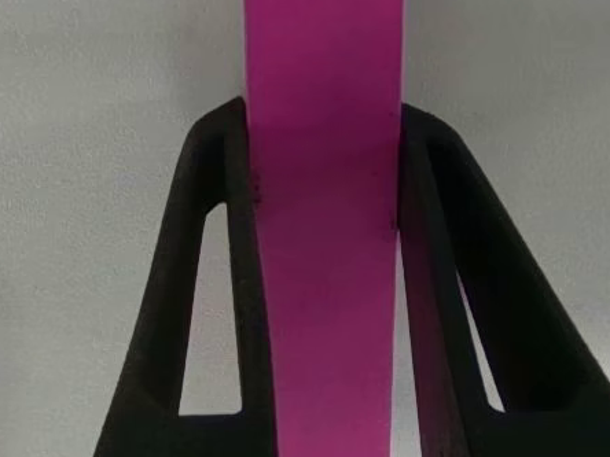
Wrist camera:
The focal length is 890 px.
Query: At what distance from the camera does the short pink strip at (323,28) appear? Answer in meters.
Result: Maybe 0.104m.
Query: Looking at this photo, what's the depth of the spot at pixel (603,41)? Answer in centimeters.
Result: About 12.3cm.
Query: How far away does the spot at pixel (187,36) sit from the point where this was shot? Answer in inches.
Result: That's 4.7in.
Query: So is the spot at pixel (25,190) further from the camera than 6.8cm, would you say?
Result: Yes.
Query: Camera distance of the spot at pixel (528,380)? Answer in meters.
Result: About 0.092m.
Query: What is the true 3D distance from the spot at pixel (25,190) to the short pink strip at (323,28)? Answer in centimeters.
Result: Roughly 5.2cm in a straight line.
